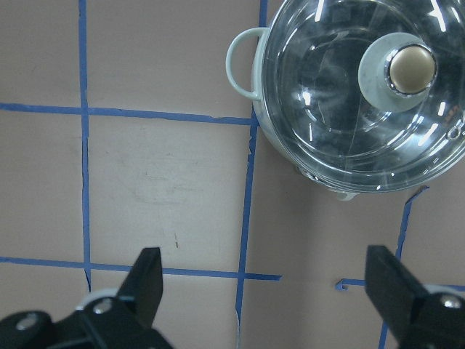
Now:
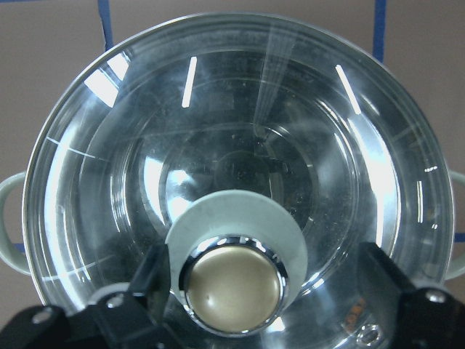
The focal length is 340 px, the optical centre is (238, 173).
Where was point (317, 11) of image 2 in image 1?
out of view
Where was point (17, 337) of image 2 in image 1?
on the gripper
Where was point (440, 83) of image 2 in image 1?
out of view
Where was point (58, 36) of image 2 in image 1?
out of view
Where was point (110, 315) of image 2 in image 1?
on the gripper
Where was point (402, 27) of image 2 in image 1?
out of view
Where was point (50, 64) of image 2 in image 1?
out of view
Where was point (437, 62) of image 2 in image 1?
out of view
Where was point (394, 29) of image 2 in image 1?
out of view
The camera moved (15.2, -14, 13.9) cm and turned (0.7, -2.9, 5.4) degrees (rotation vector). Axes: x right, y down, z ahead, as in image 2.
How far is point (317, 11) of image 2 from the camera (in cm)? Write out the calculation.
Same point in image 1: out of view, so can't triangulate
Depth by eye ≈ 29.4 cm
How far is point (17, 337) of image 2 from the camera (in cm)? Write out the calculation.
Same point in image 1: it moves with the camera, so can't triangulate
Depth by eye ≈ 8.7 cm
